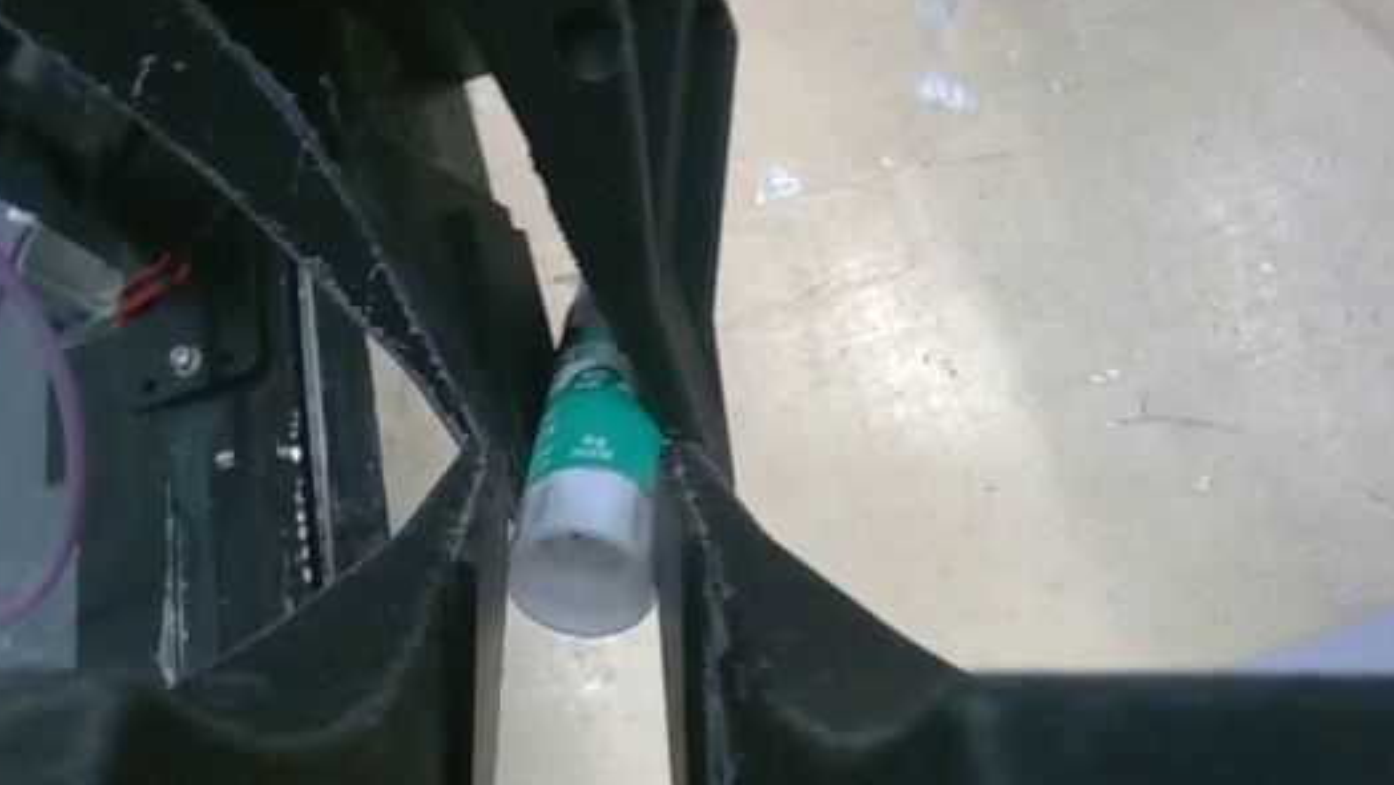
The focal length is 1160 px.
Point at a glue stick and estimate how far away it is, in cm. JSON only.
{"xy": [586, 501], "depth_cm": 14.7}
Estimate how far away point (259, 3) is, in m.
0.14
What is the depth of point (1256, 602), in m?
0.33
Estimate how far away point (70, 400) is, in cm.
51.1
